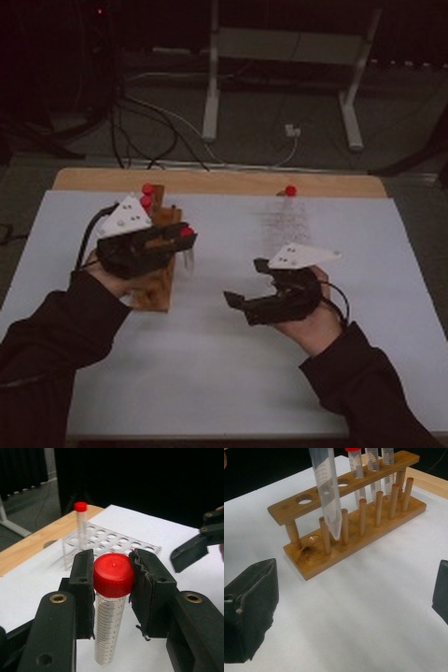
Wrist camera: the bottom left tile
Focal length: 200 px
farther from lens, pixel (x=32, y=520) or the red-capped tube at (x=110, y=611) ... Pixel (x=32, y=520).
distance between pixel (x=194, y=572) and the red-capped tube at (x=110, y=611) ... 352 millimetres.
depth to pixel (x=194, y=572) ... 410 millimetres.
